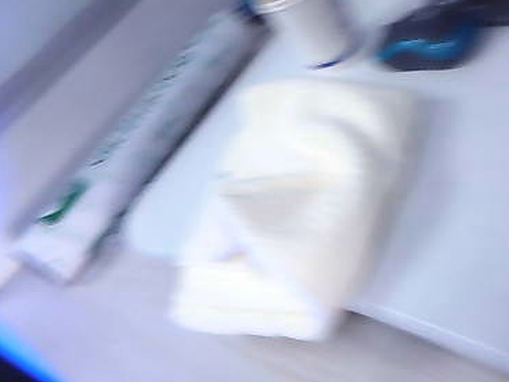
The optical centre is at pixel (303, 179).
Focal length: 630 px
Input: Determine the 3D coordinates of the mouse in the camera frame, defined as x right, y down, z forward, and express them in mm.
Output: 105, -113, 499
